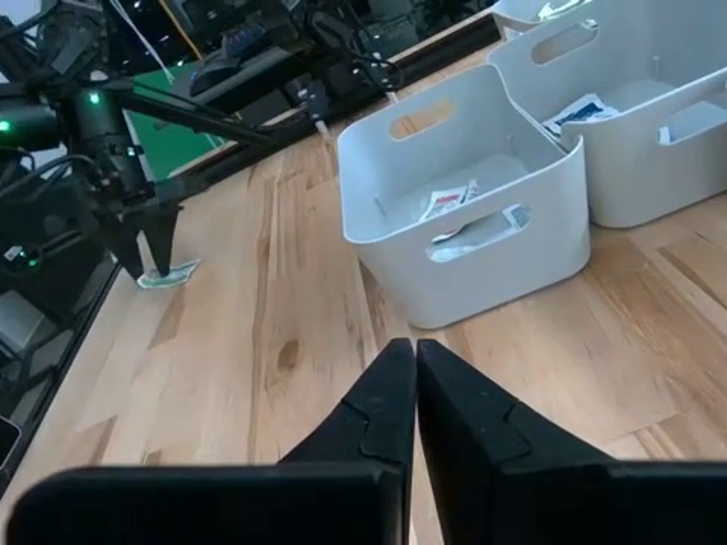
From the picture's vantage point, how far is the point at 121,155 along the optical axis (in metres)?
0.51

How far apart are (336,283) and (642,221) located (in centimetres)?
22.1

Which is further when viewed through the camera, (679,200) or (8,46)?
(8,46)

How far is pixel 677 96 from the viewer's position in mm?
242

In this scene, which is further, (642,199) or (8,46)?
(8,46)

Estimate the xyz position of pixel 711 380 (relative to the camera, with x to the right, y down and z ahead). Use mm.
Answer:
(153, 48, 211)

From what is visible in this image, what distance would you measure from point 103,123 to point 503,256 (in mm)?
438

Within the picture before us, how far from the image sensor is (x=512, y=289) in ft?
0.95

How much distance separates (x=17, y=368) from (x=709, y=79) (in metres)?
3.19

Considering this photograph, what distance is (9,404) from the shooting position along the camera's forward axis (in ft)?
7.88

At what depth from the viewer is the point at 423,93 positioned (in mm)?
402

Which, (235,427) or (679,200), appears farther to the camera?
(235,427)

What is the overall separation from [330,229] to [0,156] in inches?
12.80

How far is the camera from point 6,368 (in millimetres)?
2563

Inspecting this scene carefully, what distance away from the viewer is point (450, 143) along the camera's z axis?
0.42m

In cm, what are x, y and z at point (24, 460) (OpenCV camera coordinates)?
(-27.6, 15.4, 40.1)

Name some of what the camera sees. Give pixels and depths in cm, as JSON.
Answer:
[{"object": "strip", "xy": [162, 280], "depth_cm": 55.1}]

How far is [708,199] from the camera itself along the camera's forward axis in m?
0.29
